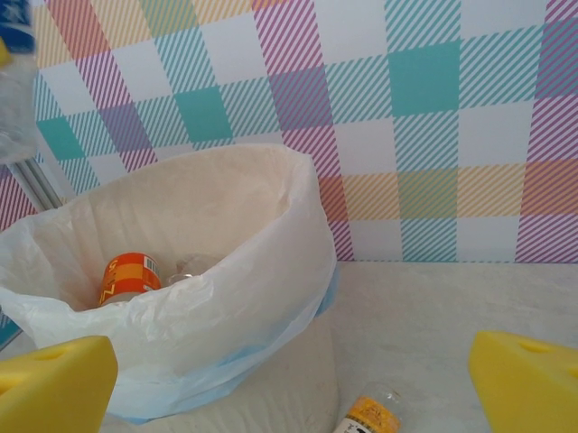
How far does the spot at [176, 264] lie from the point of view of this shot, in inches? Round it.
18
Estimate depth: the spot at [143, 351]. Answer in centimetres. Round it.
20
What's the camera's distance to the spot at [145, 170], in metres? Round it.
0.41
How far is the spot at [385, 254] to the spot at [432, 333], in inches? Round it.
7
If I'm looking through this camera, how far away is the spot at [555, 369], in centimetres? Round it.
7
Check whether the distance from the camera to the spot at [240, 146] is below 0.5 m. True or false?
True.
